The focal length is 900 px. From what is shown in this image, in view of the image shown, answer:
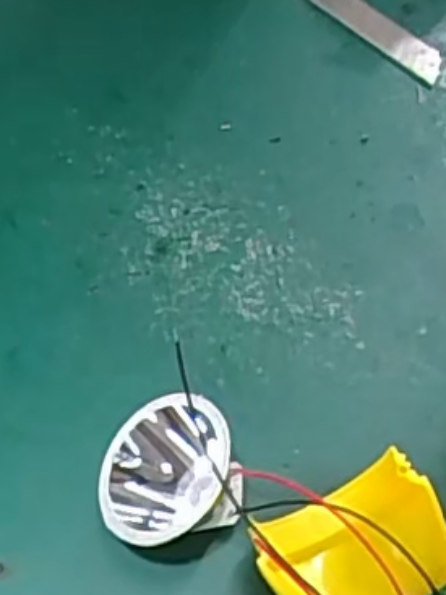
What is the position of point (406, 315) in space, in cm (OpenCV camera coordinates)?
(6.4, 0.6, 32.1)

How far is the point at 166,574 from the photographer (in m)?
0.267

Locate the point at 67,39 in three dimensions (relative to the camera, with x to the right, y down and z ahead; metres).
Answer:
(-0.069, -0.114, 0.396)

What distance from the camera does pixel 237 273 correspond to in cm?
32.7

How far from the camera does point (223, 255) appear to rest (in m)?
0.331

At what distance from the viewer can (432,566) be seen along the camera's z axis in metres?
0.255

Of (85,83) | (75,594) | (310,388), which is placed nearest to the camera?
(75,594)

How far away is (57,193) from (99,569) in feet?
0.479

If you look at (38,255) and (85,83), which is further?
(85,83)

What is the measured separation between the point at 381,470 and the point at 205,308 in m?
0.087

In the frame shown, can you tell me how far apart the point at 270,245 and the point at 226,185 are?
0.032m

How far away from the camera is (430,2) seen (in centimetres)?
41.5

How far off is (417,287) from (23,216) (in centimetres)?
14.7

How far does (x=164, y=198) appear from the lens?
0.344 meters

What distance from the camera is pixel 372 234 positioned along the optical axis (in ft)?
1.113

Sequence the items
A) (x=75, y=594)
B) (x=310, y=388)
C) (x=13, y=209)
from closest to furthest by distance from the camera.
(x=75, y=594)
(x=310, y=388)
(x=13, y=209)

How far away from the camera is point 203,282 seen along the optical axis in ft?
1.062

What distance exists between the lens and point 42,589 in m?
0.261

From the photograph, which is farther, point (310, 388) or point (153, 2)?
point (153, 2)

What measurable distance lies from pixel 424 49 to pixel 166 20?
0.374ft

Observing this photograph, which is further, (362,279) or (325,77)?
(325,77)

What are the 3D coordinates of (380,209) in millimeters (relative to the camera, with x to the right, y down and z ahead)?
(60, -33, 346)

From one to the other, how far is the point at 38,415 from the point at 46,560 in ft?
0.155
